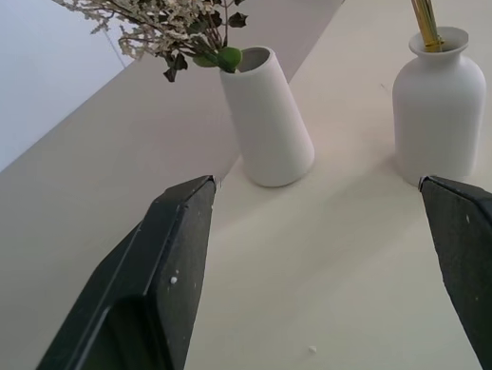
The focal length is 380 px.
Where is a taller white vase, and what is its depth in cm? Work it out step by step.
Pixel: (440, 87)
Opposite edges: (393, 106), (483, 106)
Apparent size = 483 − 393 = 90 px
Physical size ≈ 7.1 cm
Depth = focal length × physical size ÷ apparent size = 380 × 7.1 ÷ 90 = 30.0 cm
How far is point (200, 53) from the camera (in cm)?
31.6
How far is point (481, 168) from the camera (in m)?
0.358
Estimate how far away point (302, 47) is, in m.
0.621
